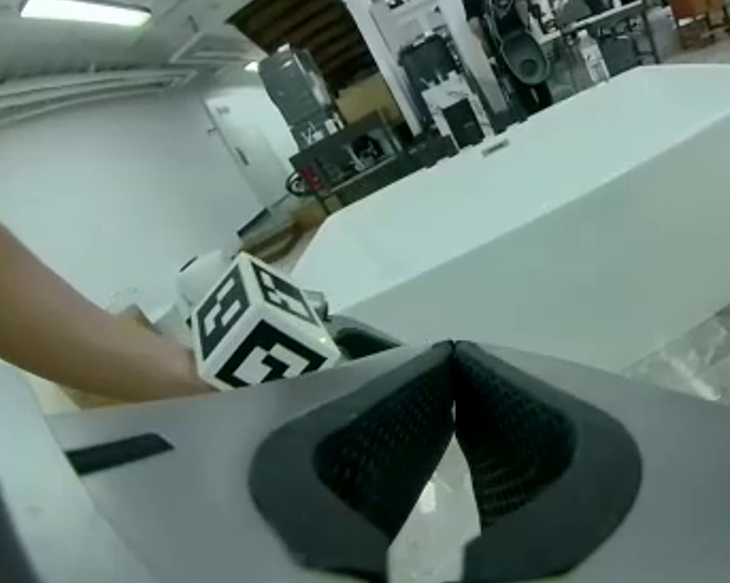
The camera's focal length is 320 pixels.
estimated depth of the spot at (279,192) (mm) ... 5475
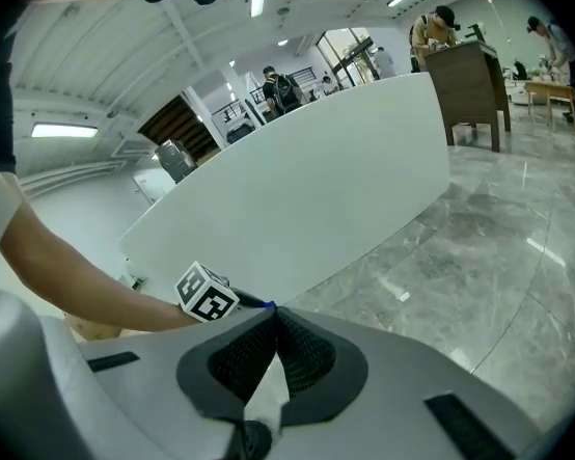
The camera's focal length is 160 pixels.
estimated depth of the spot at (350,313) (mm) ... 457
